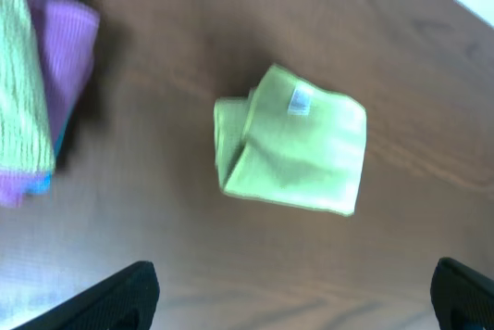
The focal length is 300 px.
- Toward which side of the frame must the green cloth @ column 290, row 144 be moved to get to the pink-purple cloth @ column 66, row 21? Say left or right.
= left
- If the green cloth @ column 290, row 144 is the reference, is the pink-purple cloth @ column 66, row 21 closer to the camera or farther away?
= closer
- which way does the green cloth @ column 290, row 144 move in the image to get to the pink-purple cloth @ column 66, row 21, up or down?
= up
